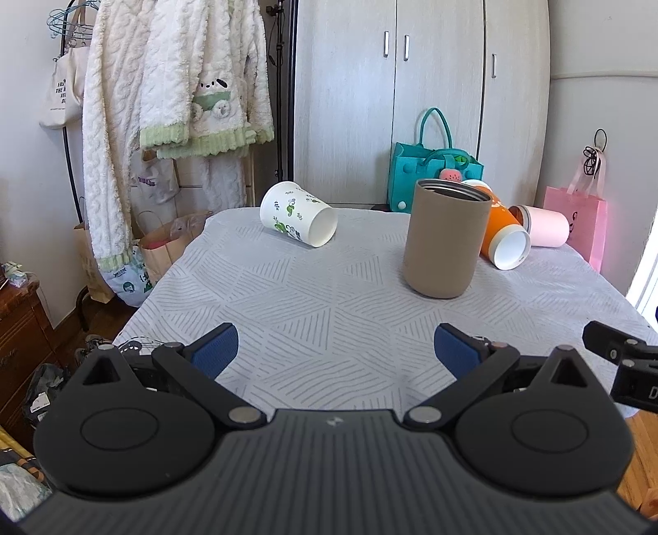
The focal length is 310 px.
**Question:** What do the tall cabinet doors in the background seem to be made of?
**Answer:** They seem to be made of pale wood or a wood-look laminate.

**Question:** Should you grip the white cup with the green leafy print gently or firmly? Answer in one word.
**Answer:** Gently

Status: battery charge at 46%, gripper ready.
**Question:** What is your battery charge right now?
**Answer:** My battery charge is at 46%.

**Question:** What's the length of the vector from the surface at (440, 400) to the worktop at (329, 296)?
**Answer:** I get 0.221 metres.

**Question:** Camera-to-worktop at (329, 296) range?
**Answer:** About 0.284 metres.

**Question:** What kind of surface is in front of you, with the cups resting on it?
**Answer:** A cloth-covered table

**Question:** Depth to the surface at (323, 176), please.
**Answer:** Maybe 1.067 metres.

